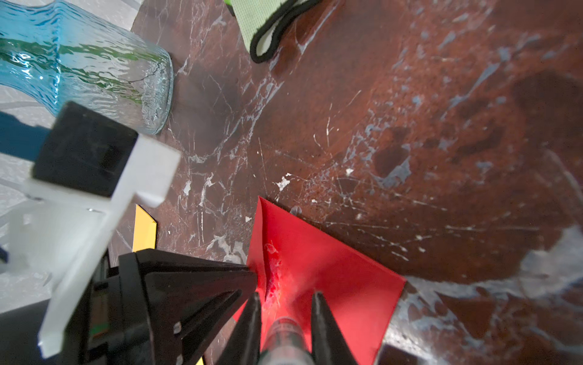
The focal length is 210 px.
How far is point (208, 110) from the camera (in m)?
0.229
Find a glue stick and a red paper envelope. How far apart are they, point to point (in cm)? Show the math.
Glue stick: at (286, 350), depth ≈ 6.7 cm
Red paper envelope: at (300, 262), depth ≈ 14.2 cm
Offset across the image ≈ 1.1 cm
Depth offset = 14.2 - 6.7 = 7.5 cm
Total distance = sqrt(offset across the image^2 + depth offset^2) = sqrt(1.1^2 + 7.5^2) = 7.6 cm
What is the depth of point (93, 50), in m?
0.230
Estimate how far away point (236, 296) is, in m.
0.154
